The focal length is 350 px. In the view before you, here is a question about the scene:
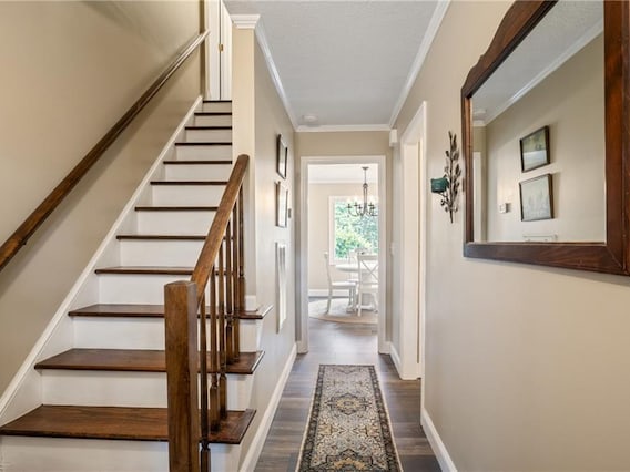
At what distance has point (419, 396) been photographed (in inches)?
109

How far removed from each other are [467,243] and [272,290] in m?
1.37

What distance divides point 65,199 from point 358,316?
15.1 ft

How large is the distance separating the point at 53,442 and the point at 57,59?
1.69 meters

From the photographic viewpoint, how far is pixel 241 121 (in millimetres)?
1927

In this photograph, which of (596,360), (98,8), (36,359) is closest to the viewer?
(596,360)

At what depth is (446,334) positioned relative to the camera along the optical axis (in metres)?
1.83

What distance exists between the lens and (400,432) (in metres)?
2.25

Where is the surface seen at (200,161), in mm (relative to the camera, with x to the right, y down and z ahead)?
(-915, -598, 2818)

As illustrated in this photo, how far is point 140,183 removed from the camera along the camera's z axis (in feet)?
8.13

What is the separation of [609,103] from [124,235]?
2404 mm

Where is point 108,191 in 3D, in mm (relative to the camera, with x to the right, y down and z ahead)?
(-1243, -270, 2128)

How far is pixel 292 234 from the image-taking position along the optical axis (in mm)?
3600

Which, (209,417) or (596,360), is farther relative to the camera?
(209,417)

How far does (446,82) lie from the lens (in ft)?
5.99

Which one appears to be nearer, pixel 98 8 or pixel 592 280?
pixel 592 280

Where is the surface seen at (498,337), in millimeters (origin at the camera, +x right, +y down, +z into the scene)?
(649, 358, 1237)

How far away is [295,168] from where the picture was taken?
3.79 m

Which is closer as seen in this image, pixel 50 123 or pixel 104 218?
pixel 50 123

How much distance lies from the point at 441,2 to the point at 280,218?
1696 mm

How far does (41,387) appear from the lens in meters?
1.56

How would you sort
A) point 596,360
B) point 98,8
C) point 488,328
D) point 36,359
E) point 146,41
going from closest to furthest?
1. point 596,360
2. point 488,328
3. point 36,359
4. point 98,8
5. point 146,41

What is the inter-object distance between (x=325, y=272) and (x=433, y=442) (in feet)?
19.4
